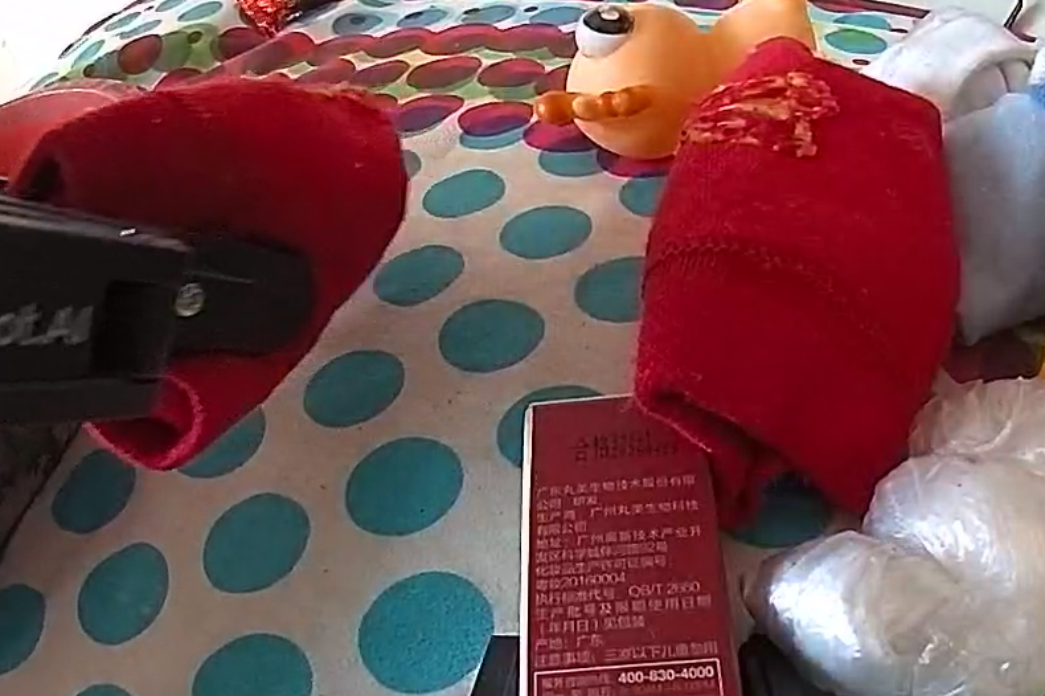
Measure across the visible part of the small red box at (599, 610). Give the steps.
Real span ≈ 2.8 cm
Endpoints: (520, 618), (732, 599)
Apparent span = √((732 − 520)² + (618 − 599)²) = 213 px
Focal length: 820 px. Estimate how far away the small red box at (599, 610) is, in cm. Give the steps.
Depth = focal length × real span ÷ apparent span = 820 × 2.8 ÷ 213 = 10.8 cm
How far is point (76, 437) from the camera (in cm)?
17.3
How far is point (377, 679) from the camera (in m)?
0.13
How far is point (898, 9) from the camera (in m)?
0.29
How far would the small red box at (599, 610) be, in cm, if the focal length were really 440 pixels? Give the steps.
Depth = focal length × real span ÷ apparent span = 440 × 2.8 ÷ 213 = 5.8 cm
